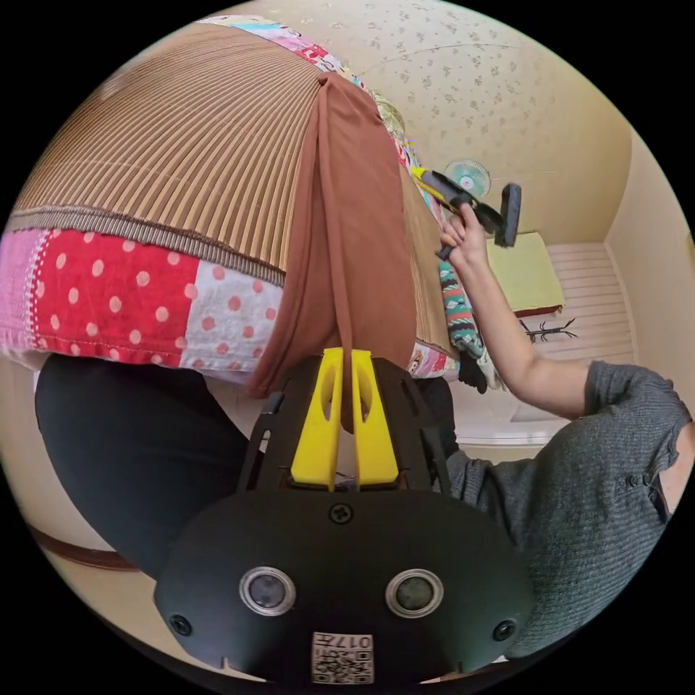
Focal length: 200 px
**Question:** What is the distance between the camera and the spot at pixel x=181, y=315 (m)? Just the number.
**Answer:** 0.10

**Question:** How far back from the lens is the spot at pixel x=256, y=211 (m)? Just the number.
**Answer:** 0.14

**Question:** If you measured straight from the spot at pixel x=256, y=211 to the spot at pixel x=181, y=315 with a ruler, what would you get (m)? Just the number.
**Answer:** 0.11

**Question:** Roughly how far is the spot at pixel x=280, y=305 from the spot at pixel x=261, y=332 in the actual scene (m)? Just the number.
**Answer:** 0.03

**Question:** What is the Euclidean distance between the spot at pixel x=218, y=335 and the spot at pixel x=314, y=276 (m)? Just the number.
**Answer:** 0.10

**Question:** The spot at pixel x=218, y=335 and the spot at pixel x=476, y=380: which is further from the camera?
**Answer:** spot at pixel x=476, y=380

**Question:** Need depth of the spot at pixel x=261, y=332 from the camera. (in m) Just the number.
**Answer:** 0.15

